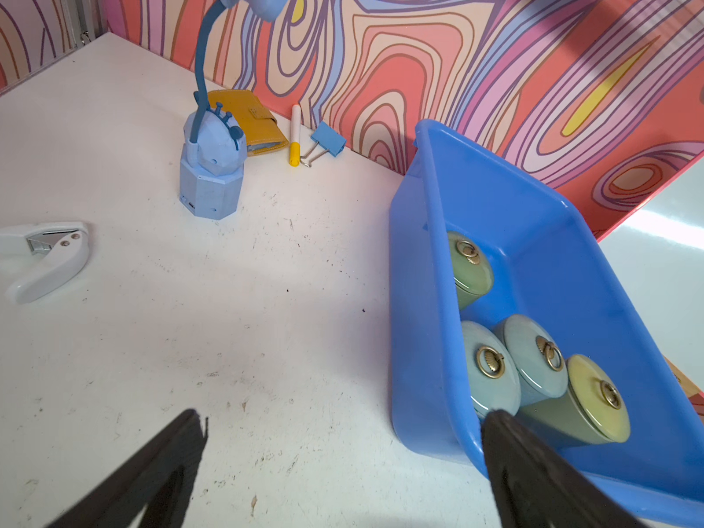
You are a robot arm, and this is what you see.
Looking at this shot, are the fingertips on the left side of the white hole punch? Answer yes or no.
No.

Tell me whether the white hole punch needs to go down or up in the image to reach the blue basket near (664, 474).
Down.

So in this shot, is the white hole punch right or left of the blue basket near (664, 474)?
Left.

